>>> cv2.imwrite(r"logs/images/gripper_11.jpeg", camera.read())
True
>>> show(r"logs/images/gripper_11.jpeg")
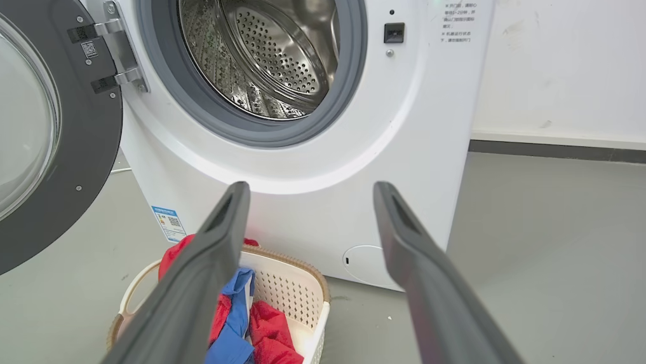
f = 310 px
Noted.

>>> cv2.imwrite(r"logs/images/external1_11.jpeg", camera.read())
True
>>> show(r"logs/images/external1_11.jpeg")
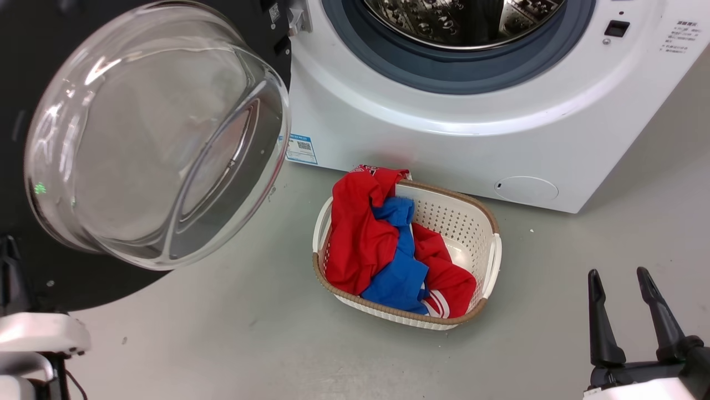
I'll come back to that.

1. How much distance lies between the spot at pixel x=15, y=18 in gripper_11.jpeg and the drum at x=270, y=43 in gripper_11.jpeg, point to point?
0.514 m
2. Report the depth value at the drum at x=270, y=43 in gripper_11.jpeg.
0.776 m
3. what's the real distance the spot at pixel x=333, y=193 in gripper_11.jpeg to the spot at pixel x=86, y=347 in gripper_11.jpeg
0.570 m
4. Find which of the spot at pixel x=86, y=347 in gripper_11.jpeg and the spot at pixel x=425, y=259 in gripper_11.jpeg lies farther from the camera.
The spot at pixel x=86, y=347 in gripper_11.jpeg
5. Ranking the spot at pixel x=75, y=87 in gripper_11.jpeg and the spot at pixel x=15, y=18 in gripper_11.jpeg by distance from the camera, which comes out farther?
The spot at pixel x=75, y=87 in gripper_11.jpeg
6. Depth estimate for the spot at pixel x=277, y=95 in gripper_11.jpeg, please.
0.792 m
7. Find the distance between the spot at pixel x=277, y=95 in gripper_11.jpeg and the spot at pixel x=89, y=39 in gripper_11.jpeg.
0.432 m
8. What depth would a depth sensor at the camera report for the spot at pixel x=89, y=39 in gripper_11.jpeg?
0.421 m
